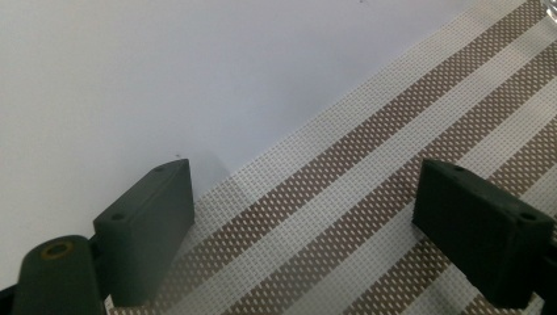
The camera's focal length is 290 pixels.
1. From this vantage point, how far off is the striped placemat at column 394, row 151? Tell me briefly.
Looking through the camera, the striped placemat at column 394, row 151 is about 11.2 centimeters away.
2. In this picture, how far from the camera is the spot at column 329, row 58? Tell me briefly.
The range from the camera to the spot at column 329, row 58 is 12.9 centimeters.
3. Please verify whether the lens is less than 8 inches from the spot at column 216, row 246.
Yep
